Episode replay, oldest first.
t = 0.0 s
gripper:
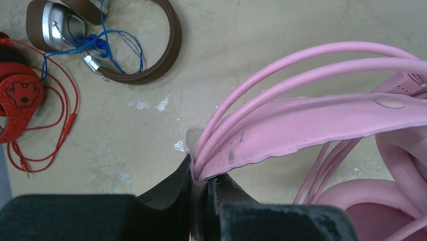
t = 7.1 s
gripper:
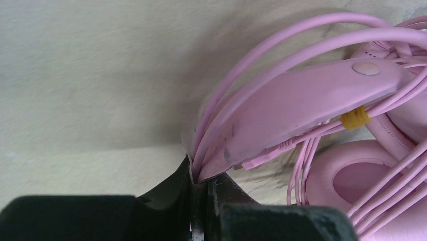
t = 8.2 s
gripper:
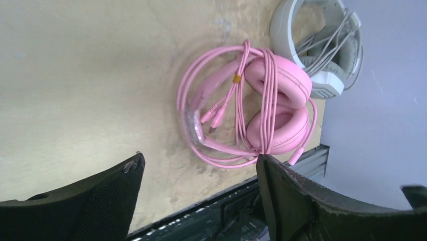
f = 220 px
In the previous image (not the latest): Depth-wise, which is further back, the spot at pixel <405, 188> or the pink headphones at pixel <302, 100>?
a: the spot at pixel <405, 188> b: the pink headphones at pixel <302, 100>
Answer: a
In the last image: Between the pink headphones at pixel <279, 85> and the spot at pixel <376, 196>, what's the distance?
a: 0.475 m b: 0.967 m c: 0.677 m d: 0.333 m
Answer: a
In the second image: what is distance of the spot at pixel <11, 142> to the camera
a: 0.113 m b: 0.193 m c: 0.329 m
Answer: a
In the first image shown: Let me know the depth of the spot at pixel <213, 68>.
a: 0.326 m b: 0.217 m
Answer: a
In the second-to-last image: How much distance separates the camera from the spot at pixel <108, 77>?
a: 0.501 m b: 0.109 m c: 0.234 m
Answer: b
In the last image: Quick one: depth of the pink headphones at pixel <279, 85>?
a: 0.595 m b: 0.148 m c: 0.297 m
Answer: c
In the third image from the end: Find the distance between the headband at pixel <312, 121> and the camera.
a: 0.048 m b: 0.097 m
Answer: b
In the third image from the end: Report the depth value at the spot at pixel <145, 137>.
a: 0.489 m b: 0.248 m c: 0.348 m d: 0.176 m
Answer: c
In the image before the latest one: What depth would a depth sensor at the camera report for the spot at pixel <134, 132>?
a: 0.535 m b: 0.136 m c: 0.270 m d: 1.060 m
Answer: b
